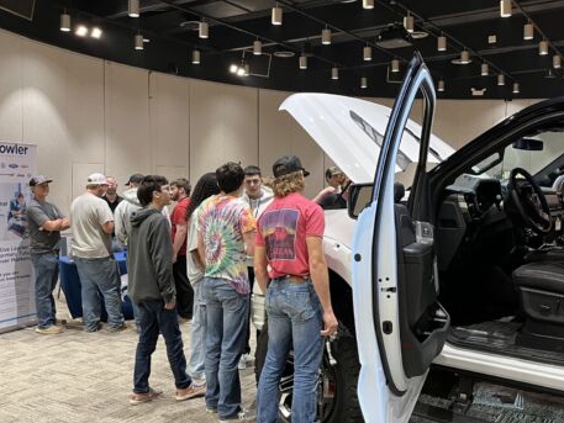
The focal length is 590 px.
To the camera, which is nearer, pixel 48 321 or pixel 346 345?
pixel 346 345

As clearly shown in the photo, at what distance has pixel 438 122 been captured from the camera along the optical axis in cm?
1343

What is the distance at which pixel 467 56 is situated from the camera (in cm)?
996

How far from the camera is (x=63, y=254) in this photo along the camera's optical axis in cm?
674

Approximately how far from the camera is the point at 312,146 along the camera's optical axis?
42.9 feet

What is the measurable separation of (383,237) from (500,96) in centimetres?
1212

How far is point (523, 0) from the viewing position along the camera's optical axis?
23.9ft

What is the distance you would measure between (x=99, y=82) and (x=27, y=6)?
8.85 ft

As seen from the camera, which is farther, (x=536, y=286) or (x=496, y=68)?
(x=496, y=68)

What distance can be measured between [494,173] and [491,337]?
6.52 feet

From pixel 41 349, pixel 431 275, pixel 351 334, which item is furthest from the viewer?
pixel 41 349

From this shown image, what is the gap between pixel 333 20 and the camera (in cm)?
876

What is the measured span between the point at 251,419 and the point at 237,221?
1143 millimetres

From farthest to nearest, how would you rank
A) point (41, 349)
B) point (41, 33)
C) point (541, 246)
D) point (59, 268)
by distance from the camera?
point (41, 33) > point (59, 268) > point (41, 349) > point (541, 246)

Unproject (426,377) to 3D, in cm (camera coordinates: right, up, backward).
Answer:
(66, -77, -270)

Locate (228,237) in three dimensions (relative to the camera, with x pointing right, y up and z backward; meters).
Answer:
(-0.29, -0.14, -3.31)

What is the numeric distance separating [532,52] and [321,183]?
16.6 feet

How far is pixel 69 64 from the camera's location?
9.42m

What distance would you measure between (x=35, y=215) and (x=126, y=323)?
136cm

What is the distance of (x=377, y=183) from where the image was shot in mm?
2209

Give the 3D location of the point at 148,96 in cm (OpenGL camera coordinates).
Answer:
(-236, 204, -1055)

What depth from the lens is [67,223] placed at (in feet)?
18.7

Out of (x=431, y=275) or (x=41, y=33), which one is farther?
(x=41, y=33)
